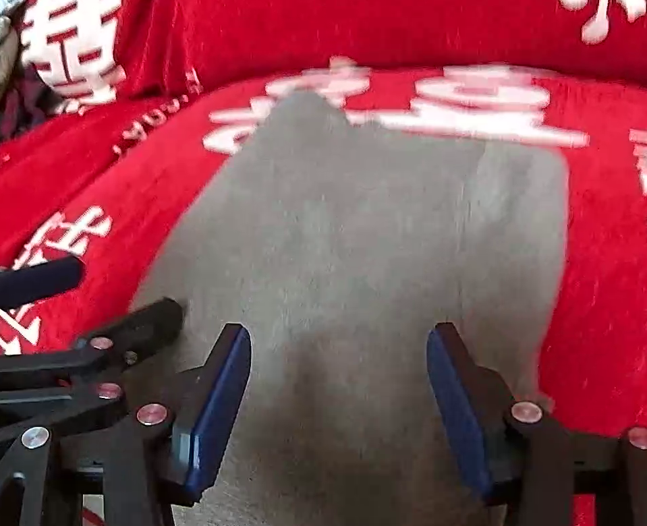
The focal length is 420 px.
The point at column 461, row 405 — depth?

8.6 centimetres

What margin of depth does the point at column 594, row 135 have over the point at column 307, row 377?

13.3 centimetres

What depth does the camera see the point at column 571, row 139 at?

28.9 centimetres

Calculate the distance from the point at column 571, row 139 to the point at column 428, row 56.

21.3 centimetres

